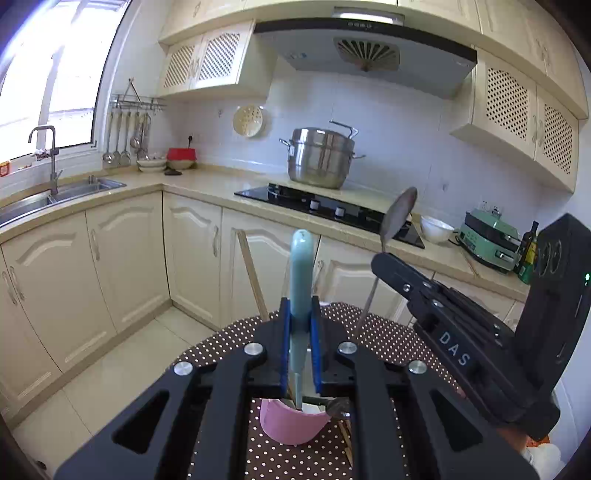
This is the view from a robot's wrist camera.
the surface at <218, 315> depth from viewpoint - 116 cm.
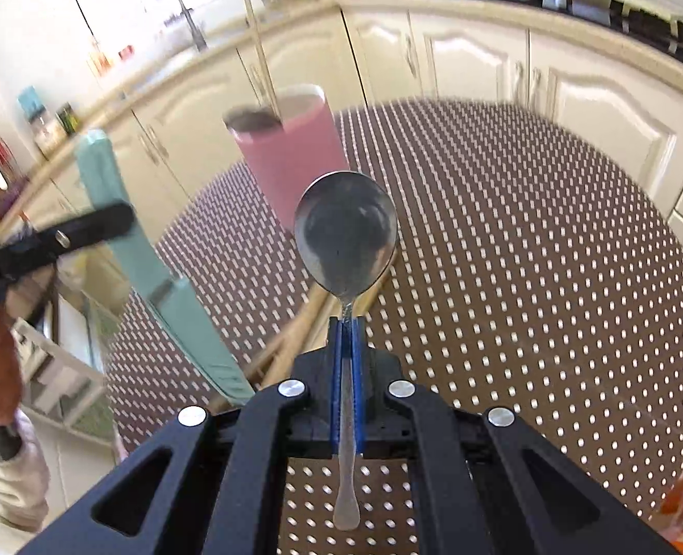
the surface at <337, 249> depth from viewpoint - 14 cm.
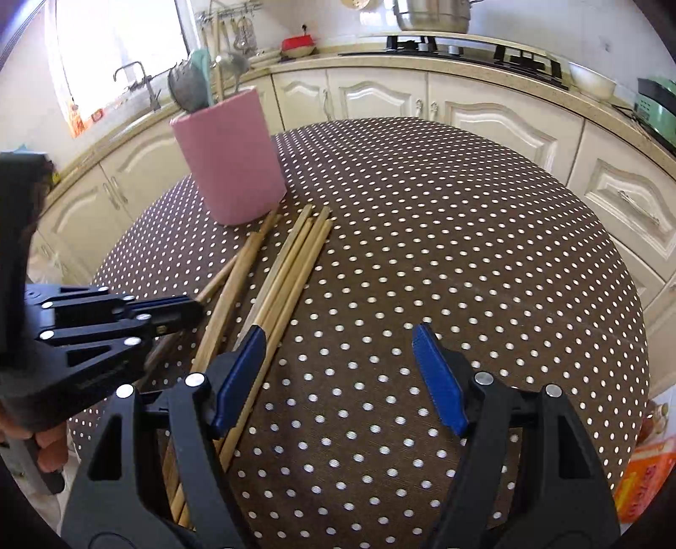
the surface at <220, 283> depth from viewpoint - 19 cm.
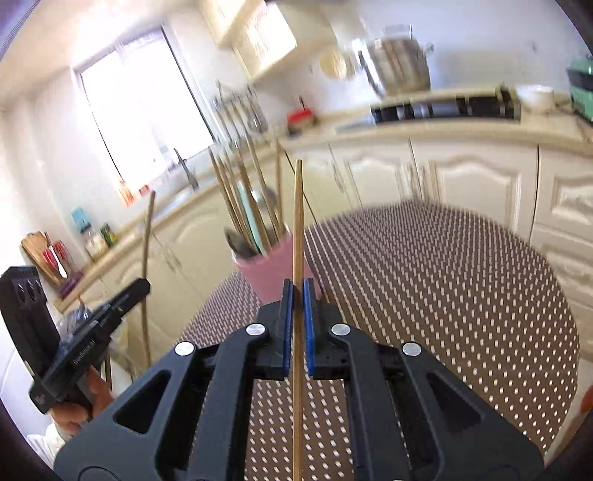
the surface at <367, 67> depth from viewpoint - 77 cm.
